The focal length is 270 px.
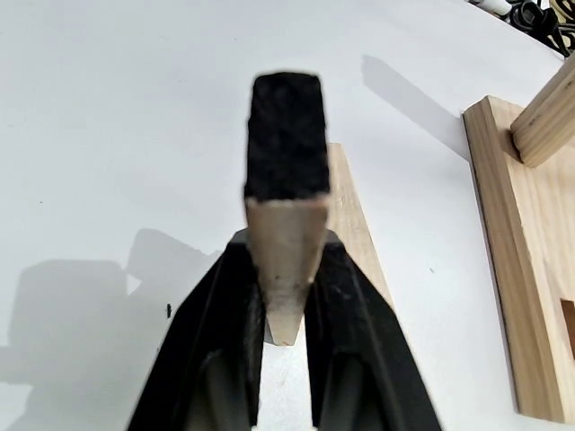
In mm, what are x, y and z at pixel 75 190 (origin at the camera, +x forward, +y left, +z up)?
(149, 115, 17)

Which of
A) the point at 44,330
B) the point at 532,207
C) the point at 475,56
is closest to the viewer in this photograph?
the point at 44,330

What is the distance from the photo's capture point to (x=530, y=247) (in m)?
0.18

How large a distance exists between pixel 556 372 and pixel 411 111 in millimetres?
206

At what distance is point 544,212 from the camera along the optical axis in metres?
0.20

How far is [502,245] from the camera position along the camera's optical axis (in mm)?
192

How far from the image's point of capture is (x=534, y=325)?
0.536 feet

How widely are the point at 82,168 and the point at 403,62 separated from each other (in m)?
0.28

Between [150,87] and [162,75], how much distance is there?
13mm

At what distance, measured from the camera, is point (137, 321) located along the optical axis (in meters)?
0.14

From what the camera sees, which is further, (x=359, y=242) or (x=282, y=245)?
(x=359, y=242)

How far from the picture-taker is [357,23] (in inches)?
10.45

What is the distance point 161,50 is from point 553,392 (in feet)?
1.08

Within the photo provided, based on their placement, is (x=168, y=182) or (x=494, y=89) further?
(x=494, y=89)

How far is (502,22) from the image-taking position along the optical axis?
1.132ft

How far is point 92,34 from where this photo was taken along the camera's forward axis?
0.616 feet

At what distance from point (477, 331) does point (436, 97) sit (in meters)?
0.20

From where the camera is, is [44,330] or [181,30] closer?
[44,330]

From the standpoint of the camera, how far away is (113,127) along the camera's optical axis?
0.548 ft

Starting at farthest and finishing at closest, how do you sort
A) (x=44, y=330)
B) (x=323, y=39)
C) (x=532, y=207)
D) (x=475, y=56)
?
(x=475, y=56)
(x=323, y=39)
(x=532, y=207)
(x=44, y=330)

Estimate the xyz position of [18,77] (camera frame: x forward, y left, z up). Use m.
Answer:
(0.164, 0.165, 0.090)

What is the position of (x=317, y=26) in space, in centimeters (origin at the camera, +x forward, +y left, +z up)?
(24.9, -2.9, 17.9)
